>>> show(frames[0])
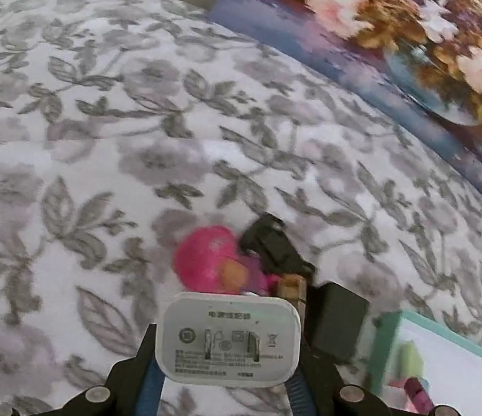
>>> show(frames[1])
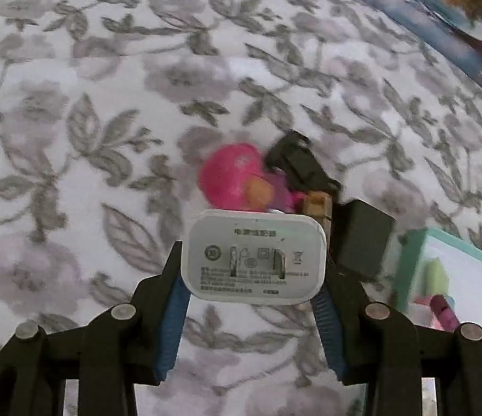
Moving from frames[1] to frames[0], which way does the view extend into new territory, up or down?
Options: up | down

up

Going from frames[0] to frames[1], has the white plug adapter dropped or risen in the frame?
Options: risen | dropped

risen

